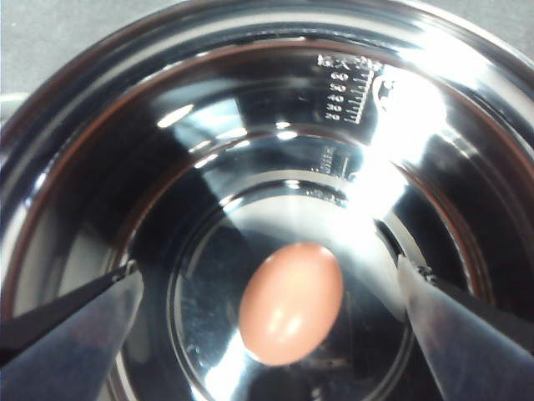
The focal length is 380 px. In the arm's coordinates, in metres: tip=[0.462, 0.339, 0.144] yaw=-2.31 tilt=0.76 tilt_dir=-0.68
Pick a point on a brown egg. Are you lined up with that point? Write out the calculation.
Brown egg: pixel (291, 302)
Spot straight below the gripper: (276, 287)
Gap right in the picture ≈ 0.006 m
Gap up in the picture ≈ -0.007 m
Picture right, in the arm's axes = (cos(yaw), sin(yaw)) = (cos(-2.31), sin(-2.31)) = (-0.674, -0.739)
Picture up, in the arm's axes = (-sin(yaw), cos(yaw)) = (0.739, -0.674)
Move = gap right * picture right + gap up * picture up = 0.006 * (-0.674, -0.739) + (-0.007) * (0.739, -0.674) = (-0.009, 0.000) m
Target = tip + move = (0.462, 0.339) + (-0.009, 0.000) = (0.453, 0.339) m
Distance to move = sqrt((-0.009)^2 + 0.000^2) = 0.009 m
Lined up (within 0.02 m)? 0.009 < 0.02, so yes
